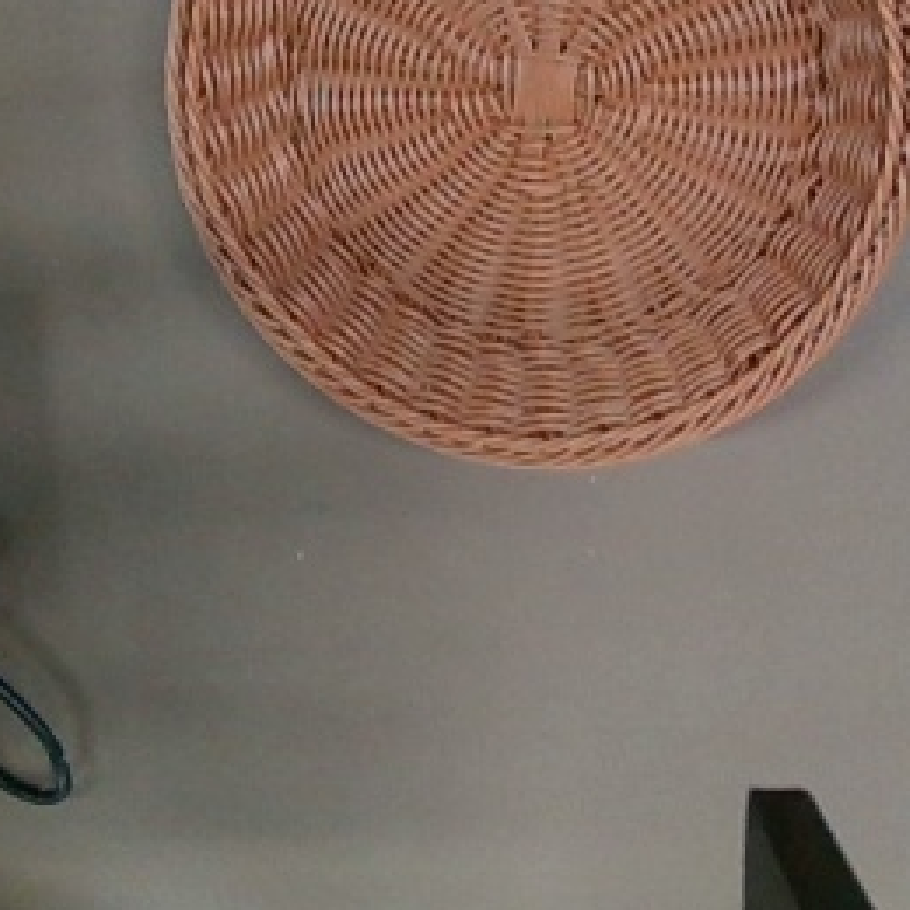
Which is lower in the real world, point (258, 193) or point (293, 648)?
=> point (293, 648)
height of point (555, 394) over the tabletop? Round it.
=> 1 inch
